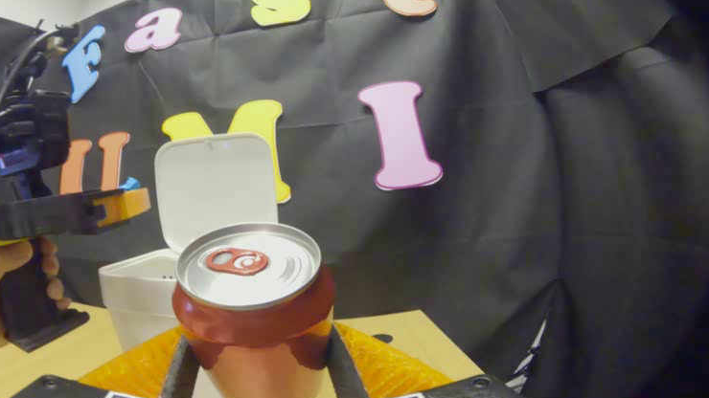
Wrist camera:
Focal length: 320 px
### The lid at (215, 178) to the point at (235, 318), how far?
0.386 meters

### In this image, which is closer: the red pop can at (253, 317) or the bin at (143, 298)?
the red pop can

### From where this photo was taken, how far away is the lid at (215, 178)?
0.419 meters

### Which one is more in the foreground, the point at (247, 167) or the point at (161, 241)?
the point at (247, 167)

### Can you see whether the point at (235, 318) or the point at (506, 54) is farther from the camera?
the point at (506, 54)

